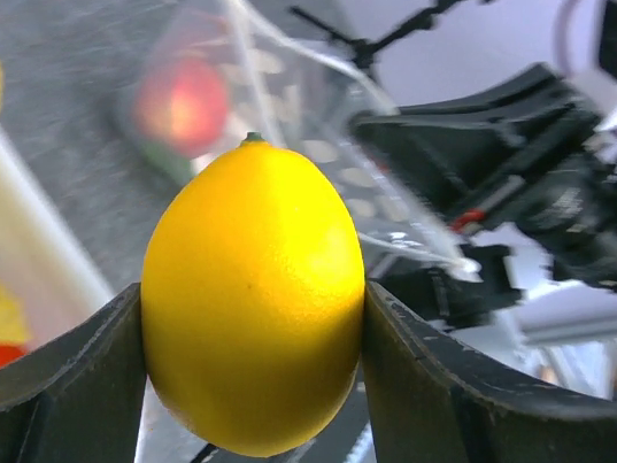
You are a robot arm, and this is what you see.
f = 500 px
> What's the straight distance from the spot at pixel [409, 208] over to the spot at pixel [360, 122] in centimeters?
6.2
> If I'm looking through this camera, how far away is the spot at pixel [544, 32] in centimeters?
69.5
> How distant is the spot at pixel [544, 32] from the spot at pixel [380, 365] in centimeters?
72.3
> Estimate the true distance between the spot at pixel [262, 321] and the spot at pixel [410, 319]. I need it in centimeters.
3.2
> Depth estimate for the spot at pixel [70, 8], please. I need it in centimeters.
41.1
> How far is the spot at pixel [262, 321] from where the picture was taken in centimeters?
11.1
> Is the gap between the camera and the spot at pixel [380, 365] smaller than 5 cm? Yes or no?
no
